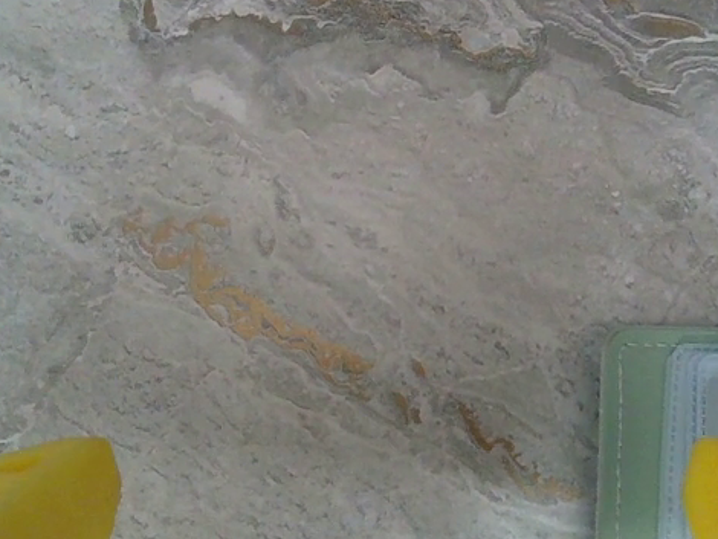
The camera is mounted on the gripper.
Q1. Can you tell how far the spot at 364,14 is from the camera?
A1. 0.143 meters

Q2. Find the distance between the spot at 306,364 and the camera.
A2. 0.144 meters

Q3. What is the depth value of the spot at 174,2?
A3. 0.152 meters

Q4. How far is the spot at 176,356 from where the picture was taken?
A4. 0.150 meters

